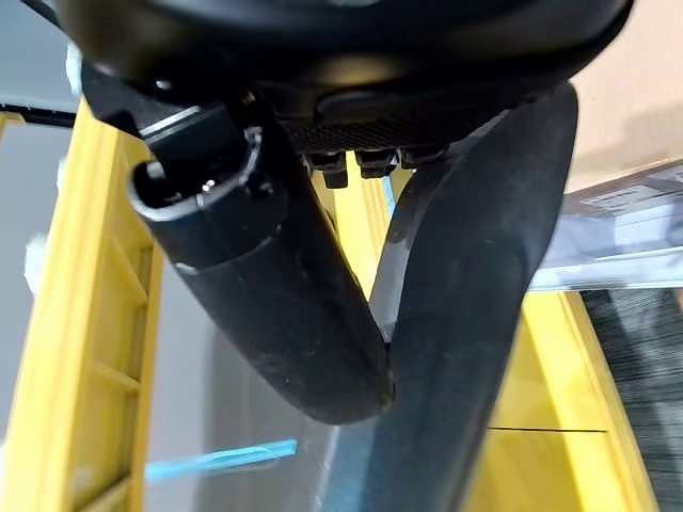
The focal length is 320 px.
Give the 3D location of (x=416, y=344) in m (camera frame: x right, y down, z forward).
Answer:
(0.023, 0.024, 0.097)

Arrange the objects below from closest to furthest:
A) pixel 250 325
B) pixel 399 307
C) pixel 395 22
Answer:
pixel 395 22 < pixel 250 325 < pixel 399 307

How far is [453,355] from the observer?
99mm

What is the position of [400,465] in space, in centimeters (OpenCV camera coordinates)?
(1.8, 6.1, 9.9)

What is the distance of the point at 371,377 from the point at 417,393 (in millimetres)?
29

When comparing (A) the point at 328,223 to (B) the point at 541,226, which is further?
(B) the point at 541,226

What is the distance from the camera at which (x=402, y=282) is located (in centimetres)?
9.7

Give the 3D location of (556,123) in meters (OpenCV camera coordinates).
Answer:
(0.064, -0.042, 0.097)

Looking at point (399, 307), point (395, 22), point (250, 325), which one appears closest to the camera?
point (395, 22)

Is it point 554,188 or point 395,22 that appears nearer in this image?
point 395,22

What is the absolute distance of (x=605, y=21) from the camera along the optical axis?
0.045 metres

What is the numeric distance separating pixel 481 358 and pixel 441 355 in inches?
0.55

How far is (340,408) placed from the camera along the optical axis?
3.06 inches

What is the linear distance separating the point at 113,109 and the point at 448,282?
88 millimetres

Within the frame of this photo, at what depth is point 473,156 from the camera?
3.76 inches

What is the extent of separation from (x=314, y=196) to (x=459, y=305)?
0.062 m

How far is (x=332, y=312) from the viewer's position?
6.5cm

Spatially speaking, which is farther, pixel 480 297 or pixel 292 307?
pixel 480 297

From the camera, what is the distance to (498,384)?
0.107 meters

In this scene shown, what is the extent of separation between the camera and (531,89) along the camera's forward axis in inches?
2.00

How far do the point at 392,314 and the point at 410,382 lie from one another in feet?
0.069

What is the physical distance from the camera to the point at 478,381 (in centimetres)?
10.1
